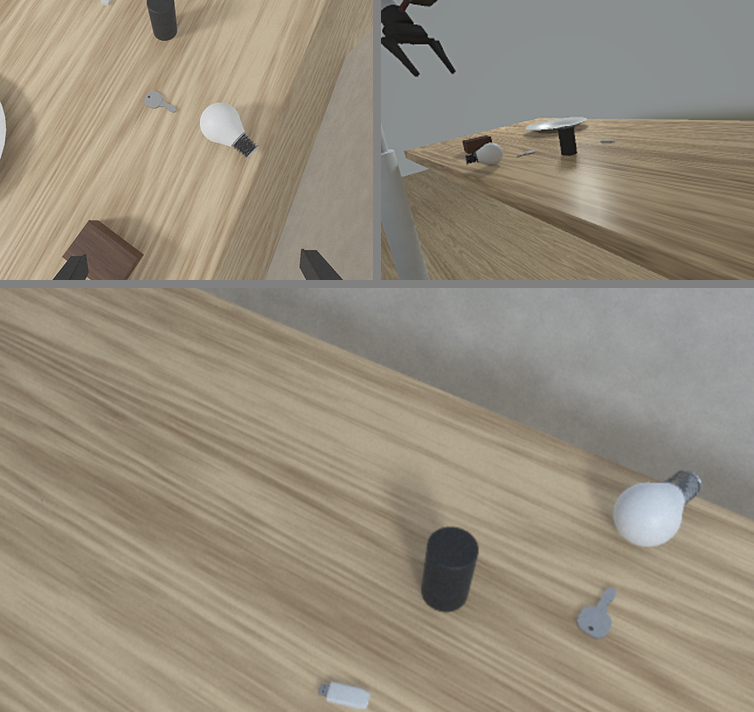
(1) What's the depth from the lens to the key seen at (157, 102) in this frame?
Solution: ~0.416 metres
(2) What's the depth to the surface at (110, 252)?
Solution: ~0.333 metres
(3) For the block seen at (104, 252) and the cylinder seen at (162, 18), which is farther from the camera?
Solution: The cylinder
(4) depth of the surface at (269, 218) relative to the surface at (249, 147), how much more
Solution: ~0.916 metres
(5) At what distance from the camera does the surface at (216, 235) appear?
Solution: ~0.368 metres
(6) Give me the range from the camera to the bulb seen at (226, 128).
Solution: ~0.356 metres
